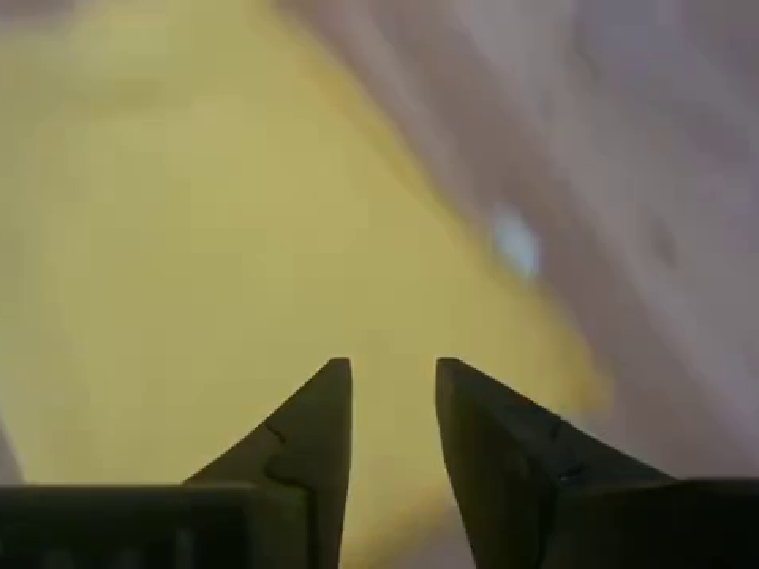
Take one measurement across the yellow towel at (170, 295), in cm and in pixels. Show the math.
Real size ≈ 20.6 cm
Edge pixels: (5, 428), (385, 123)
Size in the image = √((385 − 5)² + (428 − 123)²) = 487 px
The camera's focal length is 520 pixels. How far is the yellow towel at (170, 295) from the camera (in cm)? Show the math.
Distance from the camera = focal length × real size ÷ size in the image = 520 × 20.6 ÷ 487 = 22.0 cm
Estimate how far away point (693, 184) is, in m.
0.213
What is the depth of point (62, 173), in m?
0.244
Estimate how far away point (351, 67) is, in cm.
25.1
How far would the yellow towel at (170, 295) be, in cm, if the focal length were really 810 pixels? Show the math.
Distance from the camera = focal length × real size ÷ size in the image = 810 × 20.6 ÷ 487 = 34.3 cm
